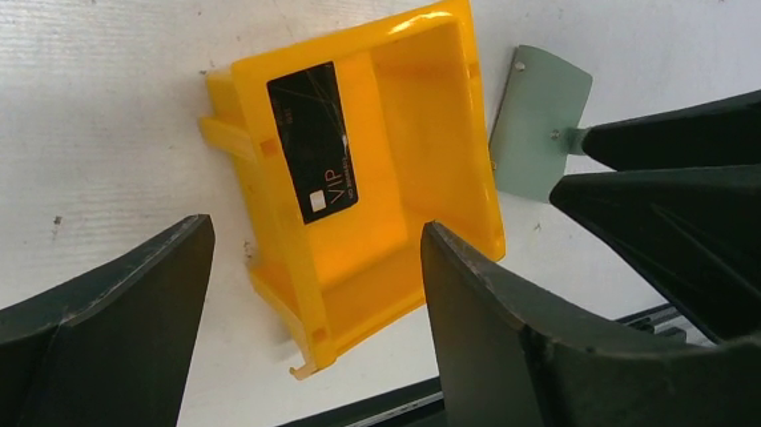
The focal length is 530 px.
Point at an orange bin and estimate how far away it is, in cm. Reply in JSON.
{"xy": [351, 131], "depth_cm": 31.2}
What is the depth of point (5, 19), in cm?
21.6
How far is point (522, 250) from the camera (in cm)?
41.3
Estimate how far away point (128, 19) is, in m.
0.241
